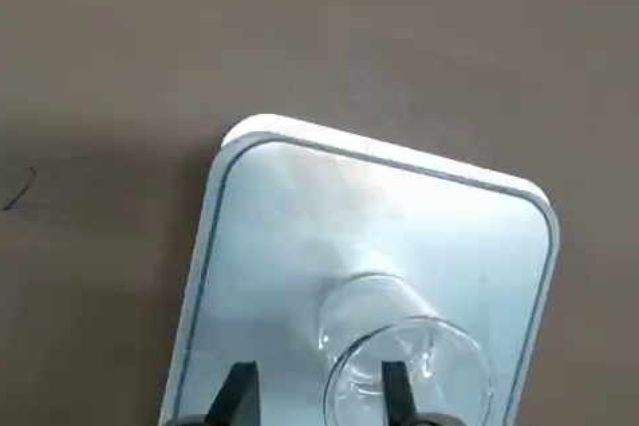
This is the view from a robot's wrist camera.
Counting only the direction the gripper points, the white electronic scale located at <377, 228> is ahead of the jaw tips by 0.048 metres.
To grasp the white electronic scale located at <377, 228>, the jaws have to slide right.
The up/down offset of the white electronic scale located at <377, 228> from the tool axis, in the tool frame, is 0.039 metres up.
